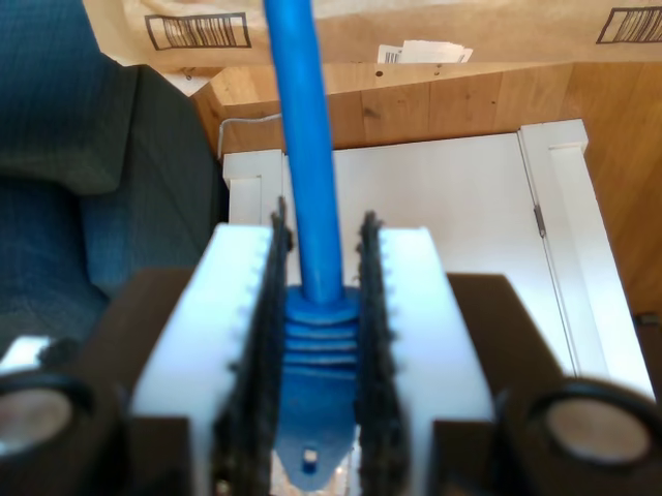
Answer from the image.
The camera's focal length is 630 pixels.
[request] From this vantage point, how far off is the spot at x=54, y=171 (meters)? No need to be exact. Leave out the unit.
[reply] 1.03
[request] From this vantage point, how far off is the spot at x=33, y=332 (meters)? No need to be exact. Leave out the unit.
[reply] 0.93
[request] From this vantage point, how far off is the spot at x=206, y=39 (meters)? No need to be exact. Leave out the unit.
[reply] 0.49
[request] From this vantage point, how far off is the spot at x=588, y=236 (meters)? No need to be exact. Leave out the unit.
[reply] 1.88
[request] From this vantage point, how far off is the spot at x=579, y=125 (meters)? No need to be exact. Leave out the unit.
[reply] 2.07
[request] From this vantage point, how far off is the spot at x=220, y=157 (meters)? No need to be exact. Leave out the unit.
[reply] 2.04
